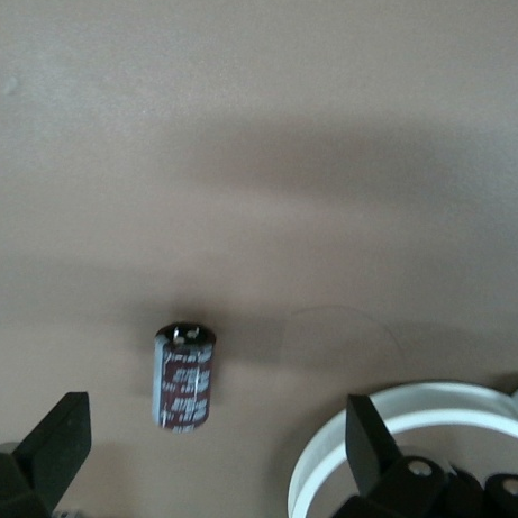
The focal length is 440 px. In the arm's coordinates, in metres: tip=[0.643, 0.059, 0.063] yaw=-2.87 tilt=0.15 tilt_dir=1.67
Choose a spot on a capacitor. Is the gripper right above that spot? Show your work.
Capacitor: pixel (182, 344)
Where the gripper would land: (229, 339)
Offset right in the picture ~ -0.021 m
Offset up in the picture ~ 0.008 m
Picture right, in the arm's axes = (cos(yaw), sin(yaw)) = (cos(-2.87), sin(-2.87)) = (-0.963, -0.268)
Picture up, in the arm's axes = (-sin(yaw), cos(yaw)) = (0.268, -0.963)
Move = offset right * picture right + offset up * picture up = -0.021 * (-0.963, -0.268) + 0.008 * (0.268, -0.963) = (0.022, -0.002) m
Target = tip + move = (0.643, 0.059) + (0.022, -0.002) = (0.665, 0.057) m
Length of the move = sqrt(0.022**2 + (-0.002)**2) = 0.022 m
Lined up (within 0.02 m)? 0.022 >= 0.02, so no
